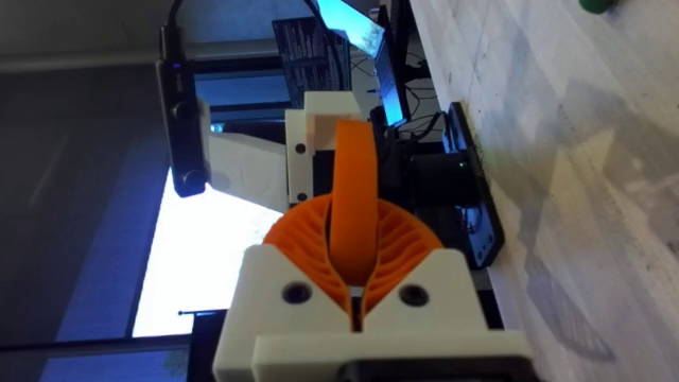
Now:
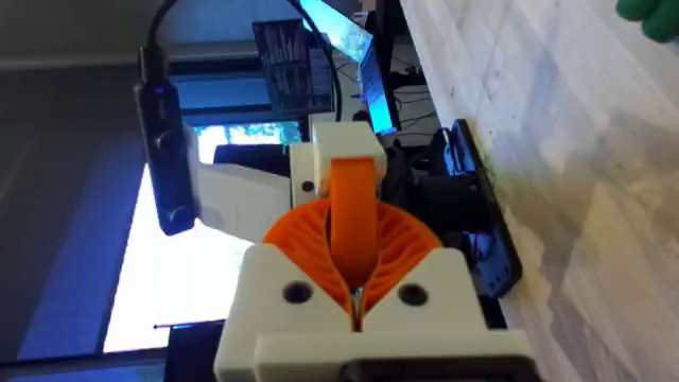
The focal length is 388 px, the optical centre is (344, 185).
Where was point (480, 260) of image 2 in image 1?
[470, 233]
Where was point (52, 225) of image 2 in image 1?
[85, 217]
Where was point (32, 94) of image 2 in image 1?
[67, 94]
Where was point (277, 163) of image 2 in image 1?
[277, 133]
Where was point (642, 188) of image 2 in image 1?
[589, 147]
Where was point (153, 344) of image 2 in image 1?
[178, 330]
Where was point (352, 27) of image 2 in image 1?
[365, 20]
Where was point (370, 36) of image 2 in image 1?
[382, 30]
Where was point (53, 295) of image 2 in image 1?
[86, 283]
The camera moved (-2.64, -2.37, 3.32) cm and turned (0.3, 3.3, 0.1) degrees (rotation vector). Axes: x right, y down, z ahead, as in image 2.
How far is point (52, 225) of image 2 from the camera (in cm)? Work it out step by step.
Same point in image 1: (85, 217)
Lens distortion: small
Without the rotation = (85, 217) rotated by (-0.3, -3.3, -0.1) degrees = (51, 221)
Shift in y = 221 - 225 = -4 px, too small to triangulate
Depth ~ 270.5 cm
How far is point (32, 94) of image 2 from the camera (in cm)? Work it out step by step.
Same point in image 1: (67, 94)
Lens distortion: small
Without the rotation = (67, 94) rotated by (-0.3, -3.3, -0.1) degrees = (32, 93)
Shift in y = 93 - 94 = -1 px, too small to triangulate
Depth ~ 342.5 cm
